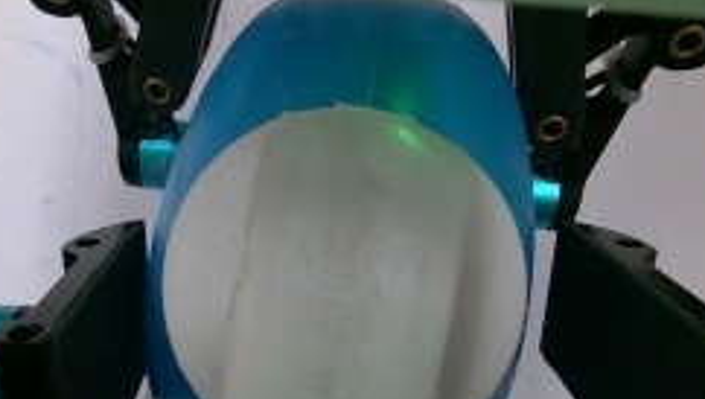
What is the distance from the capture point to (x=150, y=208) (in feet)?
0.907

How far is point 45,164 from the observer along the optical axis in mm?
278

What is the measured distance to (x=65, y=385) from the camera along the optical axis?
7.2 centimetres

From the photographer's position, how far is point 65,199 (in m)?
0.276

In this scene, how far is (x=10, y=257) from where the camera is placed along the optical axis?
0.270 m

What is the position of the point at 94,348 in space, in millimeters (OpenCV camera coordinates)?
(-34, 20, 80)

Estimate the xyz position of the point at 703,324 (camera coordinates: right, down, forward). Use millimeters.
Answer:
(42, 15, 80)

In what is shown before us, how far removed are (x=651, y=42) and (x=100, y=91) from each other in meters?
0.238

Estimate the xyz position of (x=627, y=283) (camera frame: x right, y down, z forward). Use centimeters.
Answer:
(3.9, 1.2, 9.3)

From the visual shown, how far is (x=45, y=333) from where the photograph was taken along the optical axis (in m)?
0.070

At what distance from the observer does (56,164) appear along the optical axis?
0.278 meters

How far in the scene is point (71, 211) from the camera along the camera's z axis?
0.903ft

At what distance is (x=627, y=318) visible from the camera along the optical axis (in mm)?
92
